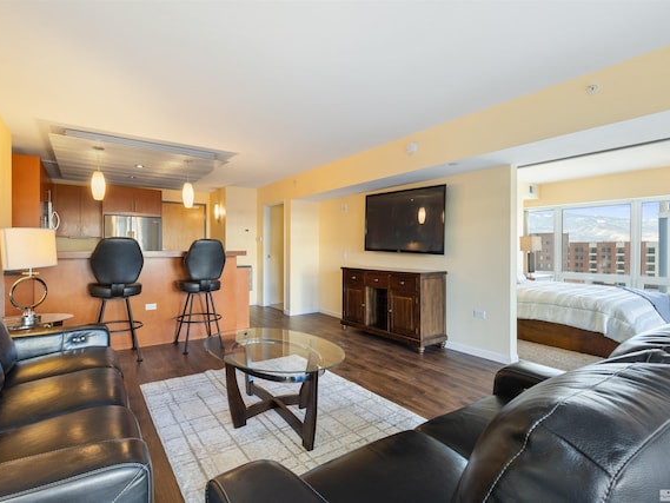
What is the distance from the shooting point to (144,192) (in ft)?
21.0

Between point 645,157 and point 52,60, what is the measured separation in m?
6.74

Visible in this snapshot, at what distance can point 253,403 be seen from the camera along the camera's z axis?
2.55 m

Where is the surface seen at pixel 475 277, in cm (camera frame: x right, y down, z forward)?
(161, 30, 390)

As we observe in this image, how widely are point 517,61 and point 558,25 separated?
0.38m

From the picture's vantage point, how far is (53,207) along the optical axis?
567 cm

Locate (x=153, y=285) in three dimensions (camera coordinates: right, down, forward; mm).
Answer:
(-2268, 426, 4182)

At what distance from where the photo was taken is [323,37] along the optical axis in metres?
2.08

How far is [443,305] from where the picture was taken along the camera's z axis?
4162 mm

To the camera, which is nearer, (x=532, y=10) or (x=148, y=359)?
(x=532, y=10)

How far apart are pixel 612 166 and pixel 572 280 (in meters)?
2.26

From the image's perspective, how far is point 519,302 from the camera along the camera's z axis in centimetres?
458

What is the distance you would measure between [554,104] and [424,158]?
127 centimetres

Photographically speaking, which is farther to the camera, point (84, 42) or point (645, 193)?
point (645, 193)

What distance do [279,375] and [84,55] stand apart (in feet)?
8.02

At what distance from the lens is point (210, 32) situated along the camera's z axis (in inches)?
79.5

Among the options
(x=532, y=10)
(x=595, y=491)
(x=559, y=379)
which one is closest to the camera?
(x=595, y=491)

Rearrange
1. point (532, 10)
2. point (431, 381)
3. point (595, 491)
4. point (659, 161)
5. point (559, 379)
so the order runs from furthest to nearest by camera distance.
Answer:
point (659, 161) > point (431, 381) > point (532, 10) > point (559, 379) > point (595, 491)

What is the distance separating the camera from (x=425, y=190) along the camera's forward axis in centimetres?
430

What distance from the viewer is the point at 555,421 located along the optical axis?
1.69 feet

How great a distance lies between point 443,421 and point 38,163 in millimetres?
5696

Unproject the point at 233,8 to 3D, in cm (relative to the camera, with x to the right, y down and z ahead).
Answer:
(-55, -132, 182)

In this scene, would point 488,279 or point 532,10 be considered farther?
point 488,279
